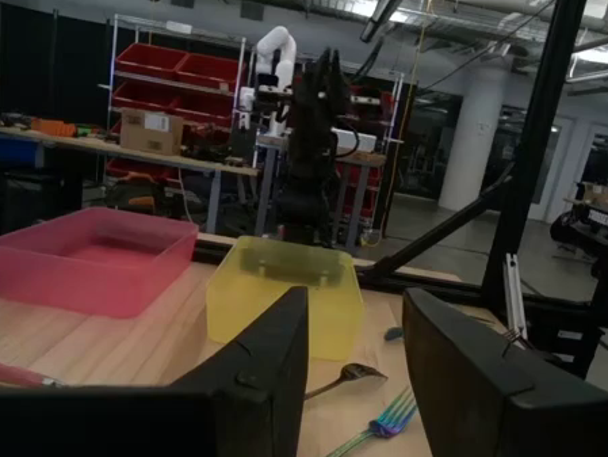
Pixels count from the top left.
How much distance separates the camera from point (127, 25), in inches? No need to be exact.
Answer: 161
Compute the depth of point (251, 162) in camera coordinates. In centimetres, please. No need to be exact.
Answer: 295
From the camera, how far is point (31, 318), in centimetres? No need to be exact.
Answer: 50
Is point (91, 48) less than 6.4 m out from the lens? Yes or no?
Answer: yes
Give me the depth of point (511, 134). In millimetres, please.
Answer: 4770
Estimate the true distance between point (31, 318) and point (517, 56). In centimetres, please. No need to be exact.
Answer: 532
